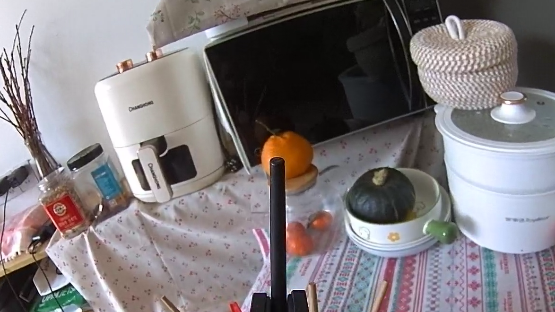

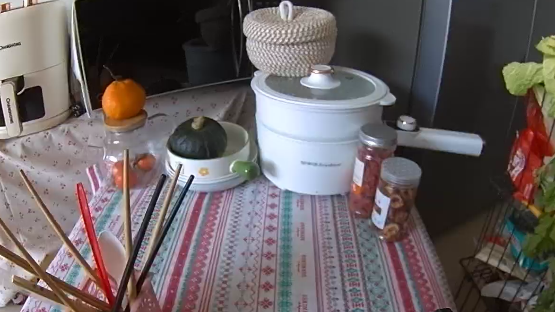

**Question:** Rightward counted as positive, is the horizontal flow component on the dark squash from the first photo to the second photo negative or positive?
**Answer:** negative

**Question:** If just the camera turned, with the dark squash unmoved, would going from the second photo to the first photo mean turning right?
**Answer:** no

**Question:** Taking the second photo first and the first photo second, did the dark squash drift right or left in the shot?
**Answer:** right

